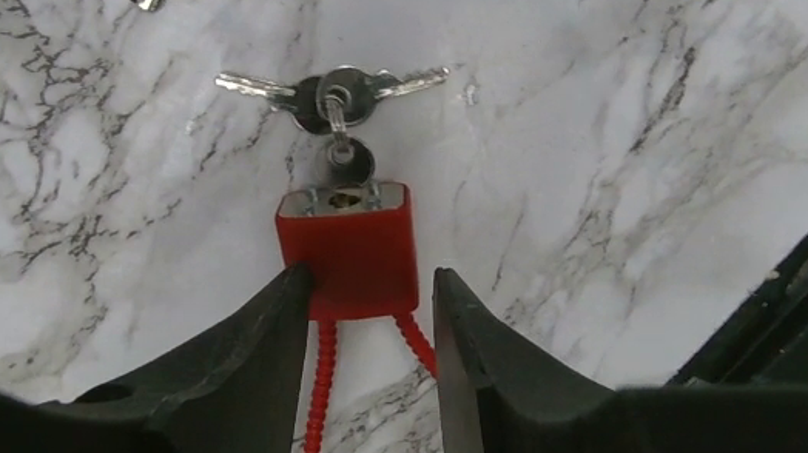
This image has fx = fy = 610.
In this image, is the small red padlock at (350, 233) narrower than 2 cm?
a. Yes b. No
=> b
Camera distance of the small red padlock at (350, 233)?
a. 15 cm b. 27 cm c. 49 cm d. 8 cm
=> a
